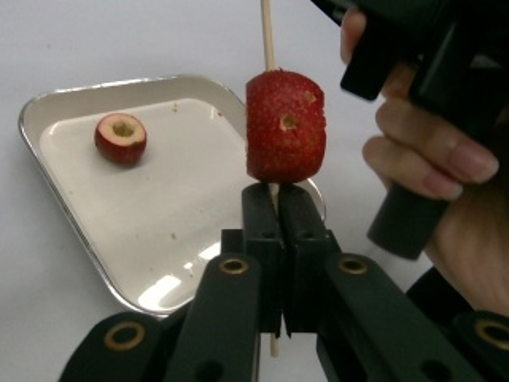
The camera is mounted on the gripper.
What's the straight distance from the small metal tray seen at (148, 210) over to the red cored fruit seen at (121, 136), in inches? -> 2.0 in
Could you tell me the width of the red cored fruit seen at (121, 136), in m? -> 0.028 m
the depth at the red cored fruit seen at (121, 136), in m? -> 0.208 m
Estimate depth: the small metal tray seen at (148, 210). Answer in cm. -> 19.5 cm
